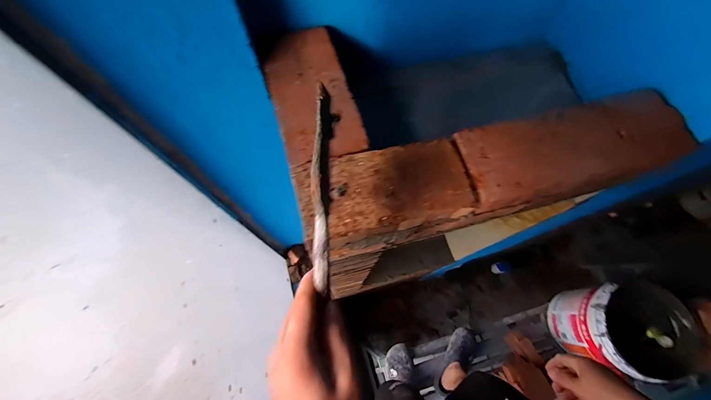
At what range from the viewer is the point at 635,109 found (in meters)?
0.434

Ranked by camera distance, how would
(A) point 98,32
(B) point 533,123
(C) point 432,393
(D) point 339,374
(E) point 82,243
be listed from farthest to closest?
(C) point 432,393
(B) point 533,123
(A) point 98,32
(E) point 82,243
(D) point 339,374

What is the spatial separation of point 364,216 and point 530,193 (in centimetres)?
22.1

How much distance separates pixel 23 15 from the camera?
0.946 feet

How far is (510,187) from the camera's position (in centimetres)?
39.6

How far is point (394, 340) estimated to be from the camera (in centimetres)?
201.0

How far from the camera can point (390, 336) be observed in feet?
6.637

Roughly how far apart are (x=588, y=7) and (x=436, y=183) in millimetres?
441

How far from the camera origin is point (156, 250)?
425 mm

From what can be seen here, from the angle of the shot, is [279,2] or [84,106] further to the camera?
[279,2]

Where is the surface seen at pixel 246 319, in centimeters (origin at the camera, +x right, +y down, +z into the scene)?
(-24.9, 27.2, 70.0)

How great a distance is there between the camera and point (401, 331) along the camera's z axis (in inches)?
80.85

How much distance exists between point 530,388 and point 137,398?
1.193 m

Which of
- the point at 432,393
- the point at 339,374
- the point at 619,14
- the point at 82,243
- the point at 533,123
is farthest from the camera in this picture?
the point at 432,393

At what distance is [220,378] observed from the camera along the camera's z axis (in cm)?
51.8

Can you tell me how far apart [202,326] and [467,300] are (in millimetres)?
1982

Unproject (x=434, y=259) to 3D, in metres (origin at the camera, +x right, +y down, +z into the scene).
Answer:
(0.348, 0.262, 1.362)

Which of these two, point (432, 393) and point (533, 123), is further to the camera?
point (432, 393)

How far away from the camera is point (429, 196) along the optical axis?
382 millimetres

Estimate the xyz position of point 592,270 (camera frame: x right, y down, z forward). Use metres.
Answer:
(1.757, 0.518, 2.281)

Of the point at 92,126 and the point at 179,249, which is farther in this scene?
the point at 179,249

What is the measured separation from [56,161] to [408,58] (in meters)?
0.517

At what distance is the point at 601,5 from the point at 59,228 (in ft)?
2.587
